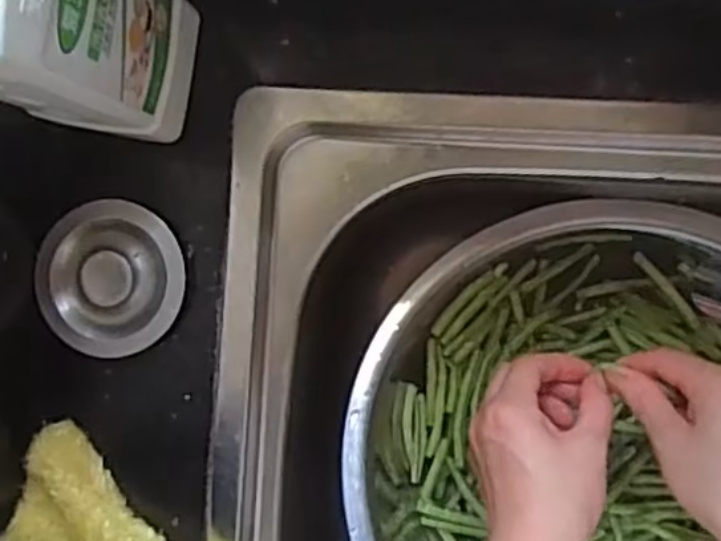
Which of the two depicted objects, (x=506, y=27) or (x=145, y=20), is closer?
(x=145, y=20)

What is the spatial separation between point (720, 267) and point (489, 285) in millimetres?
146

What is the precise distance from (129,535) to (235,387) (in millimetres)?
94

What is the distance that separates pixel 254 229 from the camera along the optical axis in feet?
1.48

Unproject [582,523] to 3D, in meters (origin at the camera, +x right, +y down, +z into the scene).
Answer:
(0.107, 0.122, 0.416)

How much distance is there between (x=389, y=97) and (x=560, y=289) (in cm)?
19.8

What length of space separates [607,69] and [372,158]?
13.2cm

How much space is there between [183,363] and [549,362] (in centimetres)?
20.3

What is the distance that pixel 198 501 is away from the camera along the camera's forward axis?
453 millimetres

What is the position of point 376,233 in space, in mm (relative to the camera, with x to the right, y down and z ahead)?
(11, -31, 660)

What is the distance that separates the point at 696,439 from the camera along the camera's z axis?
41.8 cm

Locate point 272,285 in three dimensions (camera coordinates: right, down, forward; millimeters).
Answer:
(-50, 7, 460)

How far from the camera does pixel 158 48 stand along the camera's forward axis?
1.265ft

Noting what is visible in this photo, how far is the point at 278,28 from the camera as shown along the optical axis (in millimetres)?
437

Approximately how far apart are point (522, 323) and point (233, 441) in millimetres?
216

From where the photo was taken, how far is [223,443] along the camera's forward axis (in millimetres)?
459

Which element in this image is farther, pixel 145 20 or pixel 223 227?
pixel 223 227

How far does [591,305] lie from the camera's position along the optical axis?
22.26 inches

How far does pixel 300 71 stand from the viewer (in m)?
0.45

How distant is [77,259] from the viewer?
446 millimetres
